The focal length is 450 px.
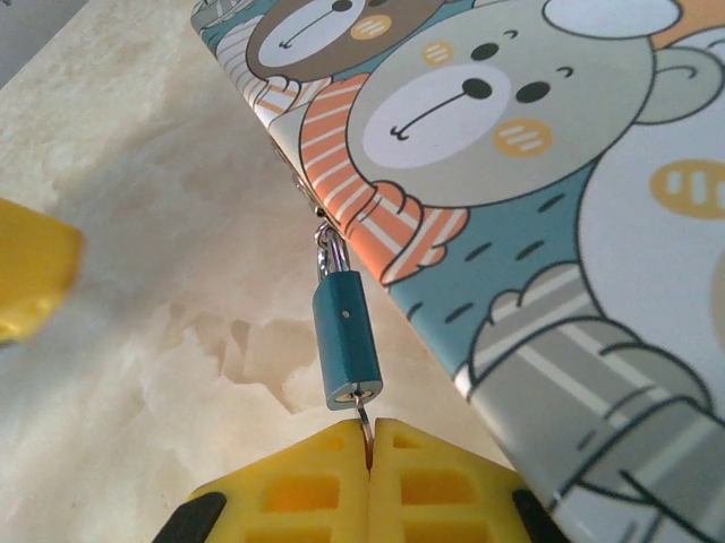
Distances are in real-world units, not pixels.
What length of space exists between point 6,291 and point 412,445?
9.4 cm

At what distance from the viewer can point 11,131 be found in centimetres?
38.2

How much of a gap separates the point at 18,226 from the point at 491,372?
110 millimetres

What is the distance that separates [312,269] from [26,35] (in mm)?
609

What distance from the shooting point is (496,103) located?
0.061 metres

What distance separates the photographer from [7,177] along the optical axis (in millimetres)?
331

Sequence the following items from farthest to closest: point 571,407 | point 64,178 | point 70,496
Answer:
point 64,178, point 70,496, point 571,407

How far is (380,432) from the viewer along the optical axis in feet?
0.274

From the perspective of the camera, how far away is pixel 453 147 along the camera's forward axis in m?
0.060

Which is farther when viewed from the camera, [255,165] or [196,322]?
[255,165]

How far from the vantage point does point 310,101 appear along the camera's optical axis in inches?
3.16

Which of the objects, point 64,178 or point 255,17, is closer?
point 255,17

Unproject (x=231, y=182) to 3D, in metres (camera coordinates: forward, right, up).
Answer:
(0.209, -0.061, 0.044)

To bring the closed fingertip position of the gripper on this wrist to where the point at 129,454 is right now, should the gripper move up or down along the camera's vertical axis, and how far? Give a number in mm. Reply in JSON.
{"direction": "down", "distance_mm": 26}

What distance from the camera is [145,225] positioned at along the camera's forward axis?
0.220 m

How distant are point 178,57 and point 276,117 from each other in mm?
288

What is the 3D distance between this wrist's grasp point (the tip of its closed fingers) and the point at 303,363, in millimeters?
53

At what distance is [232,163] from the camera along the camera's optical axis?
0.710 ft

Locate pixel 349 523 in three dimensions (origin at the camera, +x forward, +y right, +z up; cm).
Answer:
(5.7, -0.2, -3.2)

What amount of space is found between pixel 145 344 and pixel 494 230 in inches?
6.47

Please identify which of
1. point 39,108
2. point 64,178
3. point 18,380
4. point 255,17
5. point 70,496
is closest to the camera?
point 255,17

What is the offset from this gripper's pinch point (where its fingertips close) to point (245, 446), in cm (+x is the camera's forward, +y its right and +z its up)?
(4.3, -3.7, -1.7)

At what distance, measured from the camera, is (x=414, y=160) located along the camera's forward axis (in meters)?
0.062

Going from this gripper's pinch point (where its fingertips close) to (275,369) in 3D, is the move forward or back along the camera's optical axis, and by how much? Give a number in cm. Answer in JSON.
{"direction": "forward", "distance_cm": 5.2}

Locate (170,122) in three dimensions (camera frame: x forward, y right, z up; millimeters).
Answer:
(266, -116, 93)

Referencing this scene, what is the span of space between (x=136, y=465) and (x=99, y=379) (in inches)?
1.86

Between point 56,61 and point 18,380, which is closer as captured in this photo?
point 18,380
